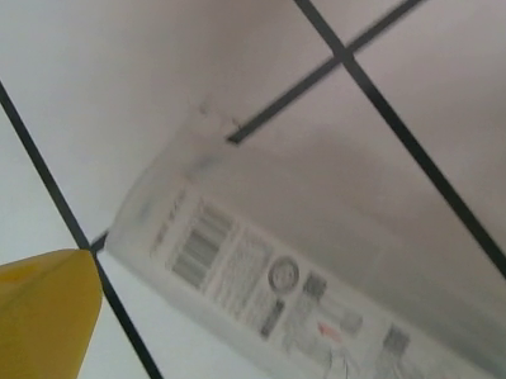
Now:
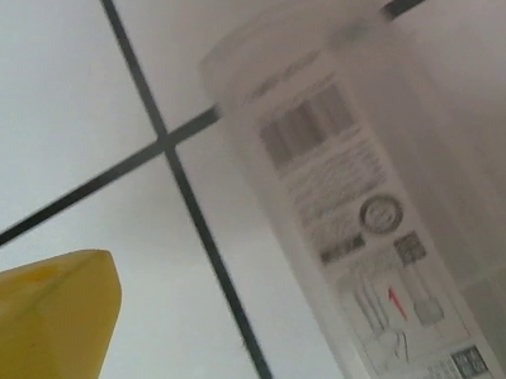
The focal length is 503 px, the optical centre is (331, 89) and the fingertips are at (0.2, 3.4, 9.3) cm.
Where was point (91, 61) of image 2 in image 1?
[15, 190]
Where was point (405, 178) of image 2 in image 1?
[285, 238]
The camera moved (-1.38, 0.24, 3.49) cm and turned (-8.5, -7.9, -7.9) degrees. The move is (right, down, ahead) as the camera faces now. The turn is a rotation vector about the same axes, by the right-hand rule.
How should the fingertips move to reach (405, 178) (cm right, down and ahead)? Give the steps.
In image 1: (285, 238)
Lens distortion: small
Without the rotation = (285, 238) rotated by (8.5, 7.9, 7.9) degrees = (340, 157)
Parallax in x = 340 - 405 = -65 px
Pixels from centre = 340 - 331 = 9 px
Depth = (focal length · move right - pixels from centre · move ahead) / parallax = (503 · (-1.38) - 9 · 3.49) / (-65) = (-694.14 - 31.41) / (-65) = -725.55 / (-65) = 11.2 cm
Right of the camera = (x - centre x) · depth / focal length = (405 - 331) · 11.2 / 503 = 1.6 cm
Down from the camera = (y - centre y) · depth / focal length = (178 - 89) · 11.2 / 503 = 2.0 cm
From the fingertips = (right, down, depth) - fingertips = (1.6, 2.0, 11.2) - (0.2, 3.4, 9.3) = (1.4, -1.4, 1.9) cm
If I closed now, would that point be between the fingertips? no
